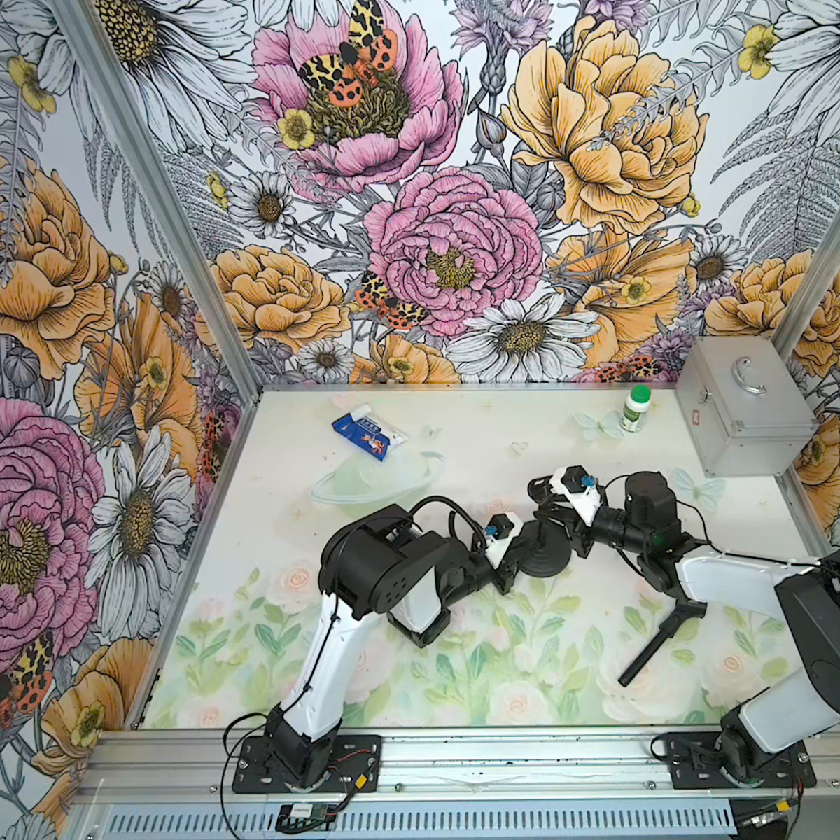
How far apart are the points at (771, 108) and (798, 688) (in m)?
0.83
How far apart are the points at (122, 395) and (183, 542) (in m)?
0.32
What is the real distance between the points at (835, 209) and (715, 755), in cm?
93.2
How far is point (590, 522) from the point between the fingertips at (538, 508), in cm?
10.8
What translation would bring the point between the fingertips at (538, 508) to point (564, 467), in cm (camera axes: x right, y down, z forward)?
2.8, -7.3, -10.0
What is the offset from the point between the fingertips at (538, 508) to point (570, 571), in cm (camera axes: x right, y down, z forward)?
6.3, 12.2, 7.2
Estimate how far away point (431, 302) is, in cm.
109.7
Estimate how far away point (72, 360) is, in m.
0.73
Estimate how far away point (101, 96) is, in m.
0.78
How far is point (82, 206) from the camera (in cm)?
74.5
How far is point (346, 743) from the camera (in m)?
0.77
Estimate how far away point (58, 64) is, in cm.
70.8
